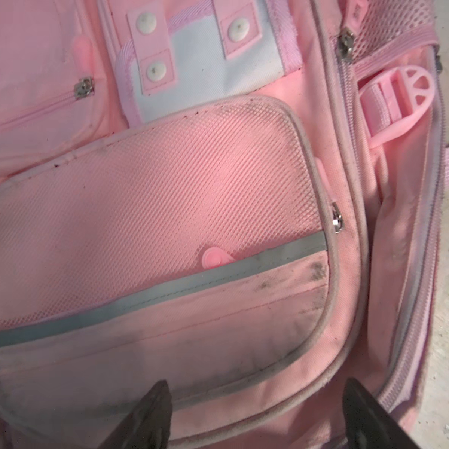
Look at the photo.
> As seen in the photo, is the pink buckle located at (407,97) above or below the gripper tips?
Above.
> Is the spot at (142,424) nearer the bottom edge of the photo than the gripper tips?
Yes.
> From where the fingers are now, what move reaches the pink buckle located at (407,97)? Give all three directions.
Right by 7.8 centimetres, up by 9.3 centimetres, forward by 8.0 centimetres.
